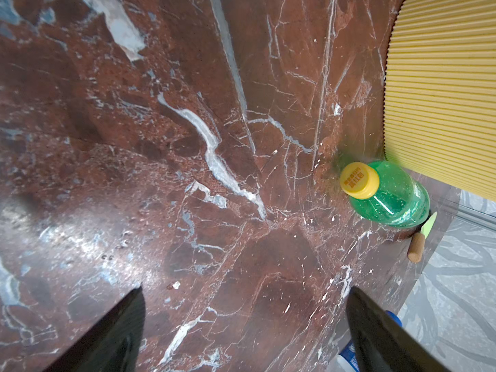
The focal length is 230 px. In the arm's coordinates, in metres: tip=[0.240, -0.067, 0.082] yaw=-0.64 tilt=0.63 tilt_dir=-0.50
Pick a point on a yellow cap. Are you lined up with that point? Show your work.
Yellow cap: at (359, 178)
Where the gripper would land if lowered straight down: (174, 215)
Error right in the picture ≈ 0.155 m
Error up in the picture ≈ -0.001 m
Picture right, in the arm's axes = (cos(yaw), sin(yaw)) = (cos(-0.64), sin(-0.64)) = (0.802, -0.597)
Picture up, in the arm's axes = (-sin(yaw), cos(yaw)) = (0.597, 0.802)
Move = error right × picture right + error up × picture up = 0.155 × (0.802, -0.597) + (-0.001) × (0.597, 0.802) = (0.124, -0.093) m
Goal = tip + move = (0.240, -0.067) + (0.124, -0.093) = (0.364, -0.160) m
Length of the move = √(0.124² + (-0.093)²) = 0.155 m
Lined up (within 0.02 m)? 0.155 ≥ 0.02, so no
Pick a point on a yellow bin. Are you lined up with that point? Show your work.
Yellow bin: at (479, 74)
Where the gripper would land if lowered straight down: (174, 215)
Error right in the picture ≈ 0.225 m
Error up in the picture ≈ 0.081 m
Picture right, in the arm's axes = (cos(yaw), sin(yaw)) = (cos(-0.64), sin(-0.64)) = (0.802, -0.597)
Picture up, in the arm's axes = (-sin(yaw), cos(yaw)) = (0.597, 0.802)
Move = error right × picture right + error up × picture up = 0.225 × (0.802, -0.597) + 0.081 × (0.597, 0.802) = (0.229, -0.069) m
Goal = tip + move = (0.240, -0.067) + (0.229, -0.069) = (0.469, -0.136) m
Length of the move = √(0.229² + (-0.069)²) = 0.239 m
Lined up (within 0.02 m)? 0.239 ≥ 0.02, so no
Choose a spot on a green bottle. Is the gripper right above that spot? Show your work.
Green bottle: at (388, 198)
Where the gripper would land if lowered straight down: (174, 215)
Error right in the picture ≈ 0.191 m
Error up in the picture ≈ -0.025 m, after correcting for the viewing angle (in raw pixels, the point is above the landing spot)
Picture right, in the arm's axes = (cos(yaw), sin(yaw)) = (cos(-0.64), sin(-0.64)) = (0.802, -0.597)
Picture up, in the arm's axes = (-sin(yaw), cos(yaw)) = (0.597, 0.802)
Move = error right × picture right + error up × picture up = 0.191 × (0.802, -0.597) + (-0.025) × (0.597, 0.802) = (0.138, -0.134) m
Goal = tip + move = (0.240, -0.067) + (0.138, -0.134) = (0.378, -0.201) m
Length of the move = √(0.138² + (-0.134)²) = 0.192 m
Lined up (within 0.02 m)? 0.192 ≥ 0.02, so no
